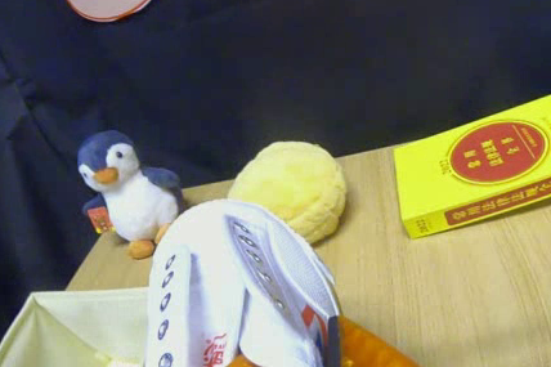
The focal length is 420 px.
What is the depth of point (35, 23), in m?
0.759
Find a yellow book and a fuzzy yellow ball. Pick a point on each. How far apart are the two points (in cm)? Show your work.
Yellow book: pixel (496, 179), depth: about 46.5 cm
Fuzzy yellow ball: pixel (294, 187), depth: about 50.7 cm
Gap in the image plane: about 23.8 cm
Depth gap = 50.7 - 46.5 = 4.2 cm
Total distance = sqrt(gap in the image plane^2 + depth gap^2) = sqrt(23.8^2 + 4.2^2) = 24.2 cm
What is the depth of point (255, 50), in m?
0.731
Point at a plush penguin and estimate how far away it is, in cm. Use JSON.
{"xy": [128, 188], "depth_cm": 60.1}
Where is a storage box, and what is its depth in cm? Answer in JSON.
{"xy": [21, 356], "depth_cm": 30.8}
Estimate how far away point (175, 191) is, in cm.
66.0
